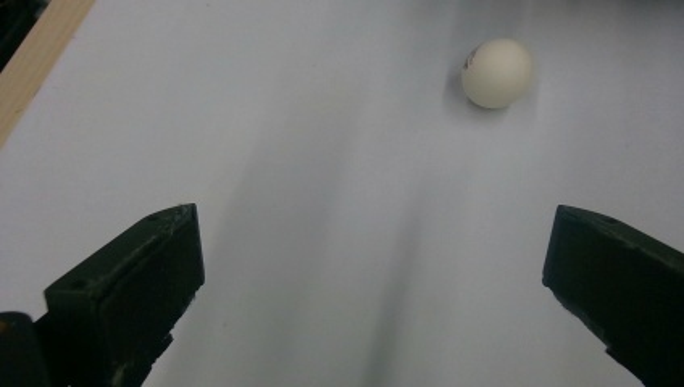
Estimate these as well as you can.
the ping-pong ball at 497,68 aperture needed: 3.7 cm
